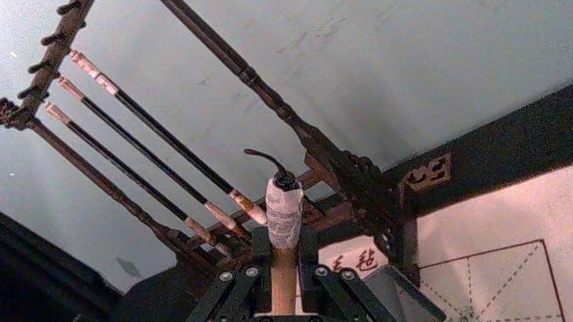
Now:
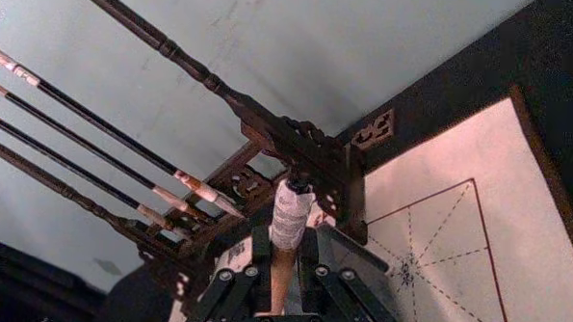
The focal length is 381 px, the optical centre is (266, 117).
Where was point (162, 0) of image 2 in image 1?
[234, 23]
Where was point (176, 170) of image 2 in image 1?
[232, 189]
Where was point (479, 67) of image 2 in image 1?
[548, 124]
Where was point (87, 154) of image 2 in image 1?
[131, 158]
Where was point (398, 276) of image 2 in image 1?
out of view
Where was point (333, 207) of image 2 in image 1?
[388, 247]
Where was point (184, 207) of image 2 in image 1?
[232, 226]
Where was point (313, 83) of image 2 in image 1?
[369, 118]
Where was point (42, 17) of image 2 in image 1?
[116, 26]
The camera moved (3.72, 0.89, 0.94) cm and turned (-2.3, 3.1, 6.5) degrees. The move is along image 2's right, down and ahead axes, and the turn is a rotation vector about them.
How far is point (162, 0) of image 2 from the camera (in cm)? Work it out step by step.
Match in image 1: (234, 23)
Lens distortion: small
Corrected for the turn = (234, 23) rotated by (2.3, -3.1, -6.5) degrees = (201, 11)
Shift in x = 201 - 162 = 39 px
Pixels from centre = 201 - 266 = -65 px
Depth = (focal length * move right - pixels from centre * move ahead) / shift = (381 * 3.72 - (-65) * 0.94) / 39 = (1417.32 - (-61.1)) / 39 = 1478.42 / 39 = 37.9 cm
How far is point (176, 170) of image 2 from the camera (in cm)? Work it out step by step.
Match in image 1: (232, 189)
Lens distortion: small
Corrected for the turn = (232, 189) rotated by (2.3, -3.1, -6.5) degrees = (219, 178)
Shift in x = 219 - 176 = 43 px
Pixels from centre = 219 - 266 = -47 px
Depth = (focal length * move right - pixels from centre * move ahead) / shift = (381 * 3.72 - (-47) * 0.94) / 43 = (1417.32 - (-44.18)) / 43 = 1461.5 / 43 = 34.0 cm
